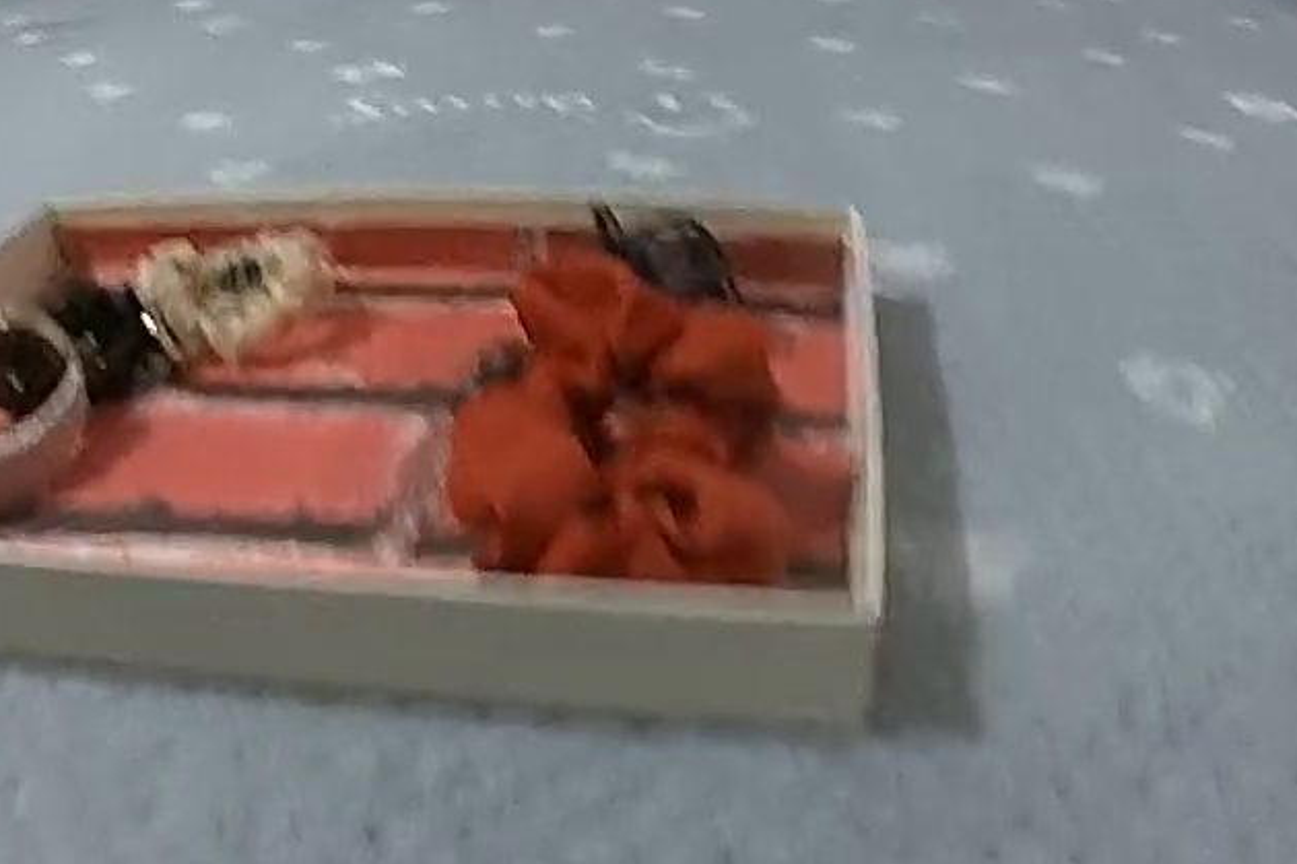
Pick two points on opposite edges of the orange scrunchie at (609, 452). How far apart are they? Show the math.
Physical size: about 7.7 cm
Edges: (463, 406), (769, 427)
Size in pixels = sqrt((769 - 463)^2 + (427 - 406)^2) = 307 px
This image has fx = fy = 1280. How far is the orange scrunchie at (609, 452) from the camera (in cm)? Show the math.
Depth = focal length * physical size / size in pixels = 1280 * 7.7 / 307 = 32.1 cm
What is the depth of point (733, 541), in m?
0.282
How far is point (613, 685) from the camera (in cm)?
27.0
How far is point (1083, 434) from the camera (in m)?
0.381
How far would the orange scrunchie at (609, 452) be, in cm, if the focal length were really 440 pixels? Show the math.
Depth = focal length * physical size / size in pixels = 440 * 7.7 / 307 = 11.0 cm
